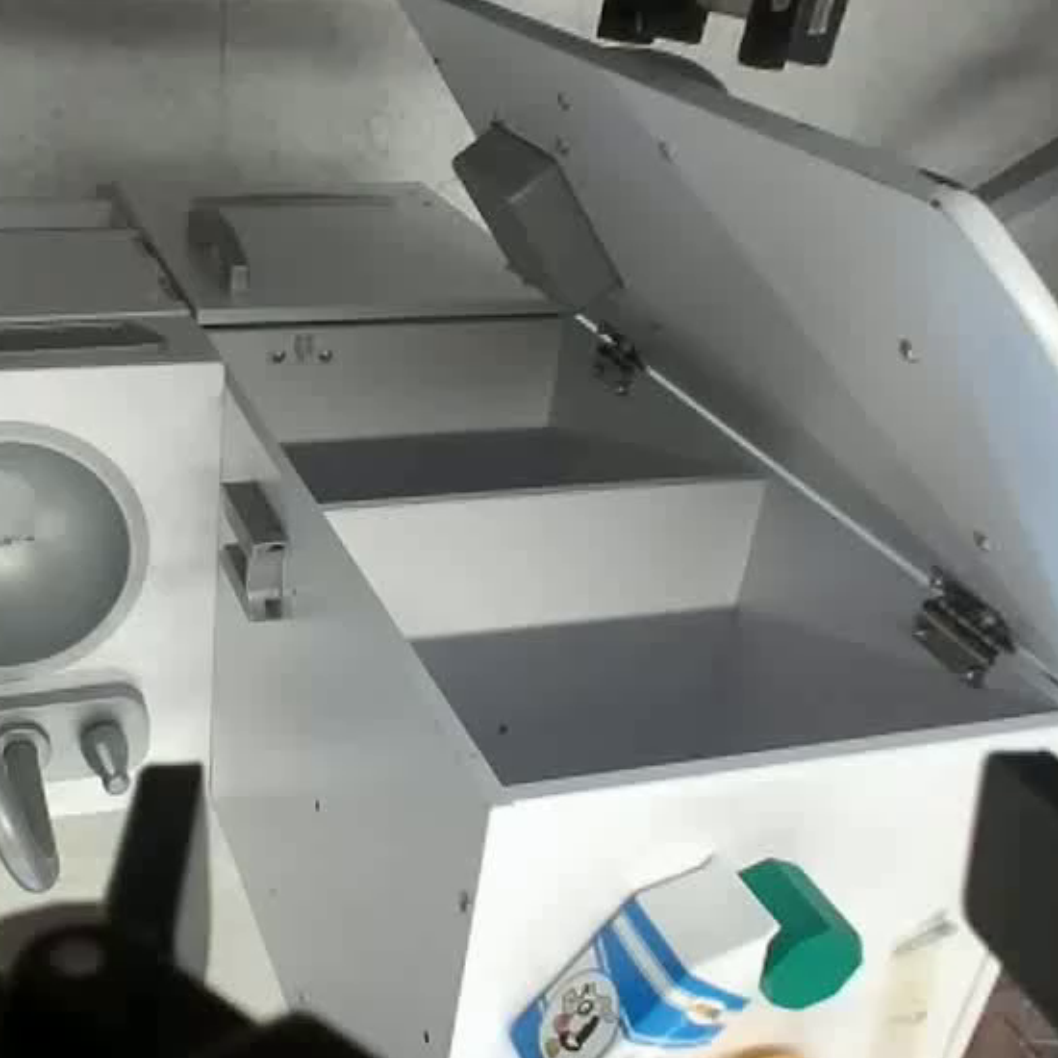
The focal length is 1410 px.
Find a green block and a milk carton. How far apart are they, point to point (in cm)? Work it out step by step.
Green block: pixel (816, 949), depth ≈ 50.9 cm
Milk carton: pixel (714, 939), depth ≈ 49.9 cm
Offset across the image ≈ 4.0 cm
Depth offset = 50.9 - 49.9 = 1.0 cm
Total distance = √(offset across the image² + depth offset²) = √(4.0² + 1.0²) = 4.1 cm
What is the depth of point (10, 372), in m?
0.746
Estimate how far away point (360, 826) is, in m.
0.613
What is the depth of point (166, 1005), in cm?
10.9
